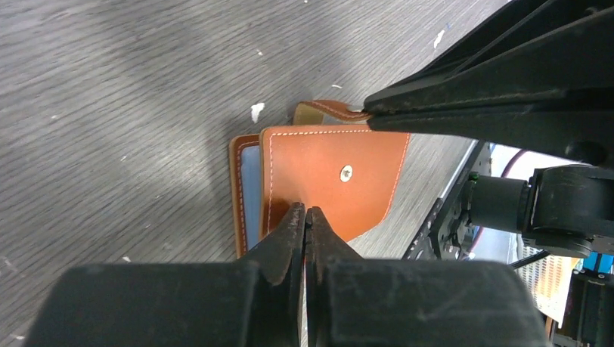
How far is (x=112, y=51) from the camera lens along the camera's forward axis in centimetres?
10.8

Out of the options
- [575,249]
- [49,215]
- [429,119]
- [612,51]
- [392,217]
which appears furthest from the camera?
[575,249]

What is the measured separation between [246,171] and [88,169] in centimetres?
6.0

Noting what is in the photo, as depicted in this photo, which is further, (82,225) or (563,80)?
(82,225)

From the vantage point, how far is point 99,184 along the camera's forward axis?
0.360 feet

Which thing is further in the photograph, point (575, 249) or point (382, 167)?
point (575, 249)

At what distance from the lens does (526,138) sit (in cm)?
10.1

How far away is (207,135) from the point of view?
13.8cm

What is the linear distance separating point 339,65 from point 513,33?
10.1 cm

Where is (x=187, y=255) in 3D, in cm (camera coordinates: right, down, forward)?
(-5.0, 3.4, 13.7)

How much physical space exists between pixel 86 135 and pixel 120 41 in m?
0.034

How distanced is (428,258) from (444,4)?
0.830ft

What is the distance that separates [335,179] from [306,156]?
0.025 meters

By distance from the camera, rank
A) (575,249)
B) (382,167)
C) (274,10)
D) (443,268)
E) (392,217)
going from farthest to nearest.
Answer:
(575,249) → (392,217) → (382,167) → (274,10) → (443,268)

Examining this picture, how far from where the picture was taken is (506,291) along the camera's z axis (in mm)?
32

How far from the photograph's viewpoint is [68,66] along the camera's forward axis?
100mm

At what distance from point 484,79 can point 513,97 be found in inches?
0.41

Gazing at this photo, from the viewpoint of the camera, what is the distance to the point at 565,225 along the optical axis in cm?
30.2

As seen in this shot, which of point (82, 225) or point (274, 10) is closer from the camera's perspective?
point (82, 225)

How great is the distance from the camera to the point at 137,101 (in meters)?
0.116

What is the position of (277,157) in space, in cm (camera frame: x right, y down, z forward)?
(-1.2, -0.7, 13.8)

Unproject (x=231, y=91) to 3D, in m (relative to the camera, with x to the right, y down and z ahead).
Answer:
(-0.033, -0.036, 0.144)

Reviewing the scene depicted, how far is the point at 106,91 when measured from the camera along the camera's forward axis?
0.108 meters
